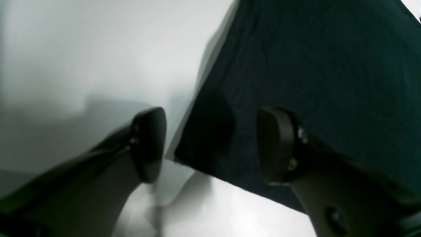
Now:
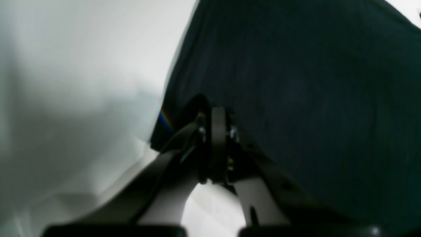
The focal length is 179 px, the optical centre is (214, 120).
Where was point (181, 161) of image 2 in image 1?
on the gripper
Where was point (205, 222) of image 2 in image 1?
out of view
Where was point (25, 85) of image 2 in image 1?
[4, 2]
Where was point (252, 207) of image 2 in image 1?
on the gripper
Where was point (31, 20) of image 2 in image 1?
out of view
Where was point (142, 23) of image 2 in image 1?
out of view
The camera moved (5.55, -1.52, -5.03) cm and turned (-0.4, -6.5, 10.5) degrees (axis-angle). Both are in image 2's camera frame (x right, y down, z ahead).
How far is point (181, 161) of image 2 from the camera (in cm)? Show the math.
Match in image 1: it moves with the camera, so can't triangulate
Estimated depth: about 7.7 cm
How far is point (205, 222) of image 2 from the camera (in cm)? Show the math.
Match in image 1: out of view, so can't triangulate
Estimated depth: about 15.7 cm
